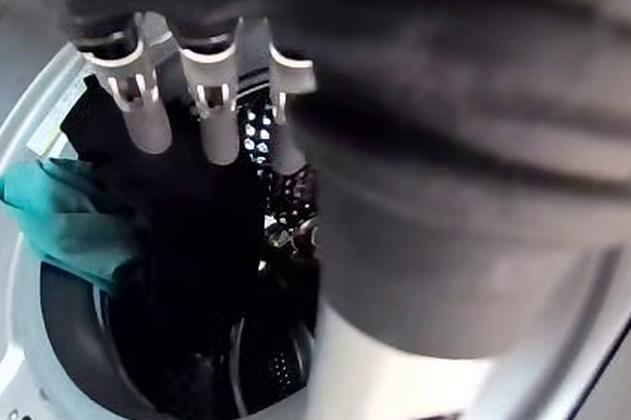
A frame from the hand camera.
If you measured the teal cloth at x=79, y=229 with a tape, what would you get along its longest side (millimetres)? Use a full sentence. Judging from the image, the teal cloth at x=79, y=229 is about 112 millimetres long.
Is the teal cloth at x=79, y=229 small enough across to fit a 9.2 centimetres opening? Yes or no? Yes.
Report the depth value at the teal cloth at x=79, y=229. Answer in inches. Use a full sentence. Along the camera's viewing axis, the teal cloth at x=79, y=229 is 13.3 inches out.
